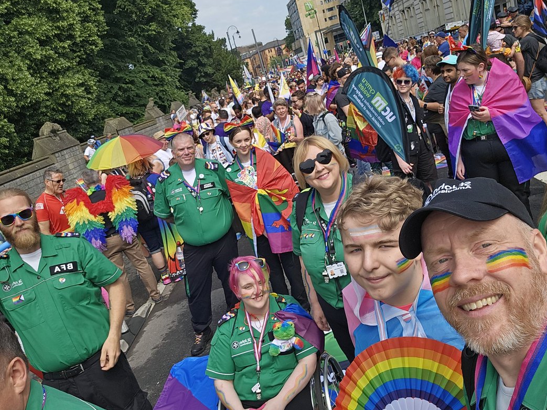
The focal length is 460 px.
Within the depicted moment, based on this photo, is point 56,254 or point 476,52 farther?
point 476,52

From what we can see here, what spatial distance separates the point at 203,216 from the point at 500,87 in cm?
337

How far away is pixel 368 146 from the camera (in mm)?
6249

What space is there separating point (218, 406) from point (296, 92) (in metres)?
12.9

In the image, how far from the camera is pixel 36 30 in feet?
68.3

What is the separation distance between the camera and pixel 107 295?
15.3 feet

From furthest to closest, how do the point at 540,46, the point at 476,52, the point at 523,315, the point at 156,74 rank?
the point at 156,74
the point at 540,46
the point at 476,52
the point at 523,315

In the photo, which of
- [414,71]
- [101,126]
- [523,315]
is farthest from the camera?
[101,126]

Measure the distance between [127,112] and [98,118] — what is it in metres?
4.35

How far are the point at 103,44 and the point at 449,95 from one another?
27198mm

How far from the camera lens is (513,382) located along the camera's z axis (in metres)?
1.38

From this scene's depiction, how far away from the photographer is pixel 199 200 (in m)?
5.17

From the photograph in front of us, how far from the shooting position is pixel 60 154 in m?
15.7

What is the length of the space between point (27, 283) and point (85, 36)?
979 inches

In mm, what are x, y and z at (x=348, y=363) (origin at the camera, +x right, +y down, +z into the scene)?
(648, 1368, 4007)

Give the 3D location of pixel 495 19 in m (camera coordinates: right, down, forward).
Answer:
(7.77, -6.51, 16.50)

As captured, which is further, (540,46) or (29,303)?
(540,46)

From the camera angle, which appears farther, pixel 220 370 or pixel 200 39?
pixel 200 39

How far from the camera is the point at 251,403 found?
10.7 feet

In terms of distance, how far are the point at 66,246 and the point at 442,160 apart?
763cm

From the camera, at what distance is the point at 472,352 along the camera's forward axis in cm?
153

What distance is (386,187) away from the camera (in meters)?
2.35

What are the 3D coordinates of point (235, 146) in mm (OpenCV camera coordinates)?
(-449, -699, 5502)
